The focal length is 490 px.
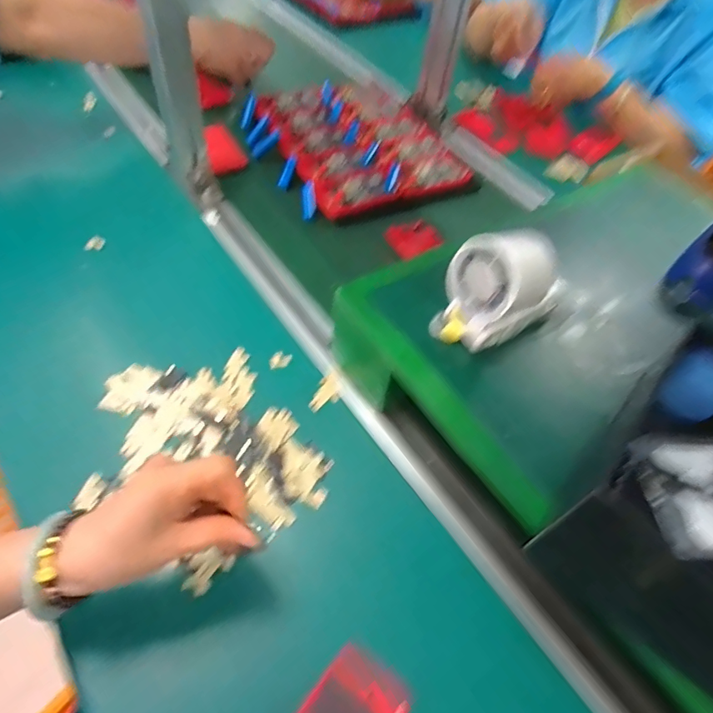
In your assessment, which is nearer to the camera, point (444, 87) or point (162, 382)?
point (162, 382)

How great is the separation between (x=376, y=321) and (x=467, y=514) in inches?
7.90

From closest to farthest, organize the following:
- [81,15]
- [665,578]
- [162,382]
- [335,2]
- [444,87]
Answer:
1. [665,578]
2. [162,382]
3. [81,15]
4. [444,87]
5. [335,2]

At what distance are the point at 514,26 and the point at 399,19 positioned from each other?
42.5 cm

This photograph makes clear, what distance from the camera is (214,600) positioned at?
1.374 ft

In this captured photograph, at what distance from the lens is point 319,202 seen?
2.169 feet

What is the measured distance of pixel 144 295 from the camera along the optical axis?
0.734 metres

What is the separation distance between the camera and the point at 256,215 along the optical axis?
0.676 metres

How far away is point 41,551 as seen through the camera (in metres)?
0.281

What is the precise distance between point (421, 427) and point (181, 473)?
0.845 feet

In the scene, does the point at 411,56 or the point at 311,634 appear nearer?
the point at 311,634

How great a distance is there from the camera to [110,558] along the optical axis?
0.917ft

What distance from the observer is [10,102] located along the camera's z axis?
2.506 feet

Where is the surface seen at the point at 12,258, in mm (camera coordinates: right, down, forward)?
(-483, -138, 682)

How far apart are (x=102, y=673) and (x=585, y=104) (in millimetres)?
1004

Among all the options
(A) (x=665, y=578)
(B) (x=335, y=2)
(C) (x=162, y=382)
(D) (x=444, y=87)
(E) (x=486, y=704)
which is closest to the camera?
(E) (x=486, y=704)

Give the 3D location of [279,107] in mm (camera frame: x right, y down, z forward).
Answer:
(-122, -396, 771)

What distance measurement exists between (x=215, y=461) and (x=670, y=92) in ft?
3.179

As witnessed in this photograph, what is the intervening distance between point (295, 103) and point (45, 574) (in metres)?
0.743

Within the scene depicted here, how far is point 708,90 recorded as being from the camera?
2.663 feet

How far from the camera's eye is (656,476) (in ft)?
0.906

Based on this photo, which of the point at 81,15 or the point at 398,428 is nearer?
the point at 398,428

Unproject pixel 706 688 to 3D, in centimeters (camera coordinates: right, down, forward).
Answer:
(26.5, 25.2, 36.8)
